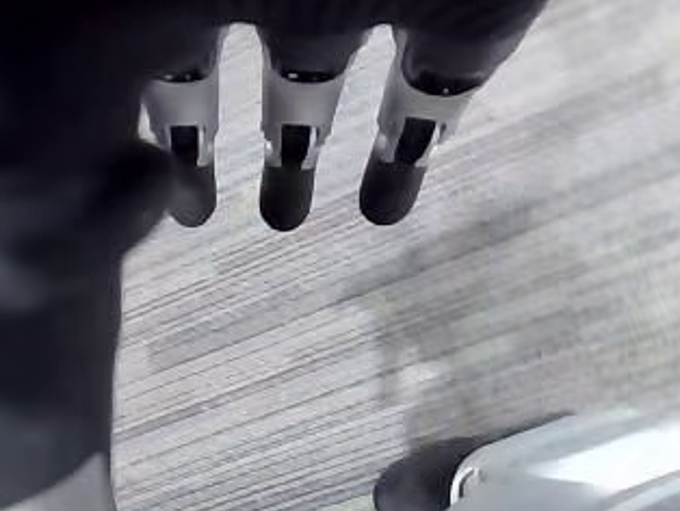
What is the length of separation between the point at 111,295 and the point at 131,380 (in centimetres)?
59.8

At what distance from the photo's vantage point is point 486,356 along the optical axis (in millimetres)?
619

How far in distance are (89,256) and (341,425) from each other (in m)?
0.56

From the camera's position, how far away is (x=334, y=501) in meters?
0.59

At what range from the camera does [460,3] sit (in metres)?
0.11

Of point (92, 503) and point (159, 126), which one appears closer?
point (92, 503)

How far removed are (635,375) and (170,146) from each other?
0.53m

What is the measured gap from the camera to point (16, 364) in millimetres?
80

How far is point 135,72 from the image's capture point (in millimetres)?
62

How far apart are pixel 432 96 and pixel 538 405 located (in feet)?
1.59

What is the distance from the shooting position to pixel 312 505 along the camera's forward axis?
1.949ft

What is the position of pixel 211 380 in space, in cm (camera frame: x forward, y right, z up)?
(63.4, -12.7, -12.3)

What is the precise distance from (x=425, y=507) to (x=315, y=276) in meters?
0.24

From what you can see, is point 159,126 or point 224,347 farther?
point 224,347

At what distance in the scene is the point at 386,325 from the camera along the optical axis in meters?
0.64

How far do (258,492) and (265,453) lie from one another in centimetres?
3.7

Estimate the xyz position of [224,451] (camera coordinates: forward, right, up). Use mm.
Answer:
(613, -110, -190)

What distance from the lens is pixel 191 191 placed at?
0.667 feet

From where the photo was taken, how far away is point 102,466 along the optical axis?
0.305 ft

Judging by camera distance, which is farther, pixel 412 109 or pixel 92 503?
pixel 412 109

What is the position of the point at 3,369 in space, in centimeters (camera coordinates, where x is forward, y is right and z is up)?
(8.0, -4.5, -1.5)

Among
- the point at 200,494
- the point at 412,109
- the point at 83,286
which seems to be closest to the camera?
the point at 83,286

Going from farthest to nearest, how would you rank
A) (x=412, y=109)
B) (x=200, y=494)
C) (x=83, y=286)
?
(x=200, y=494)
(x=412, y=109)
(x=83, y=286)
